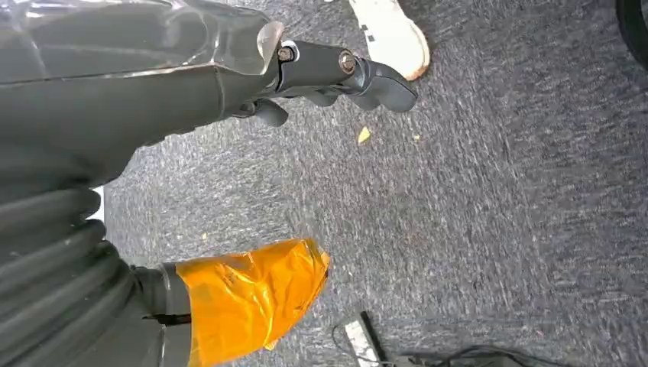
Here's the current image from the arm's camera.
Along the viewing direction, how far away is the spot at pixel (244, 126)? 91.2 cm
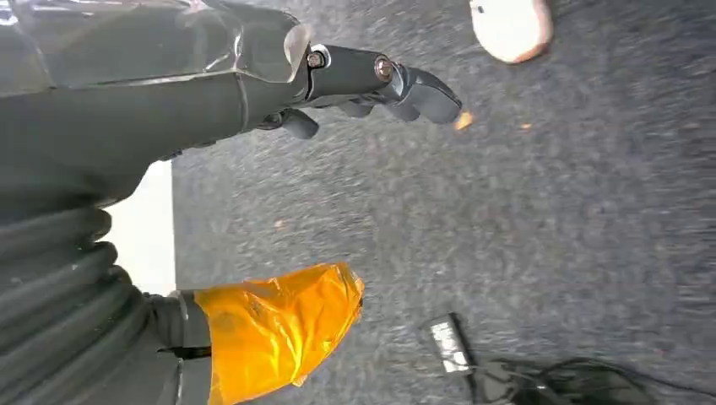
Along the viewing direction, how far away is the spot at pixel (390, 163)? 80.2 cm
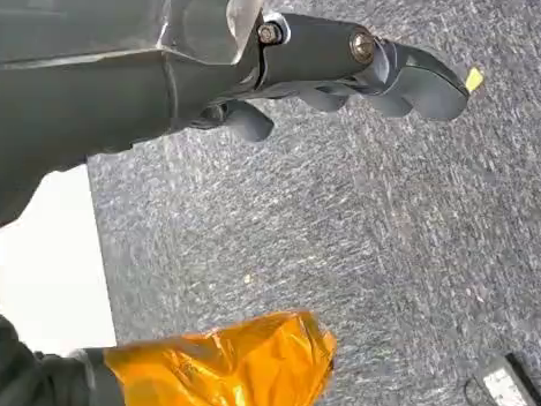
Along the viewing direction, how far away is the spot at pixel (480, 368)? 63.4 cm
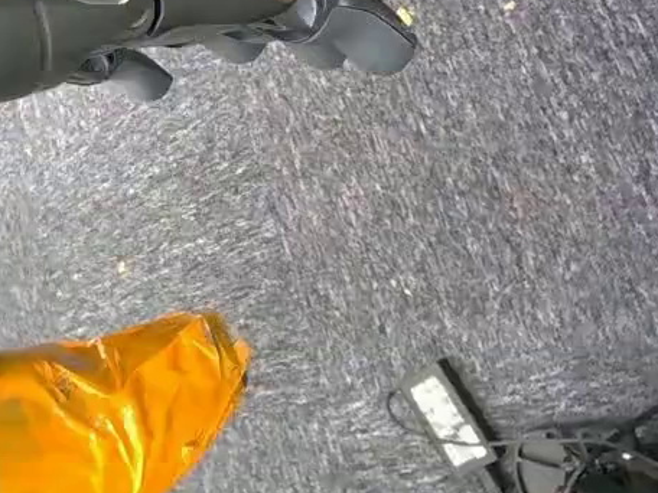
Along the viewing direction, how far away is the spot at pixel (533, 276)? 64.7 cm
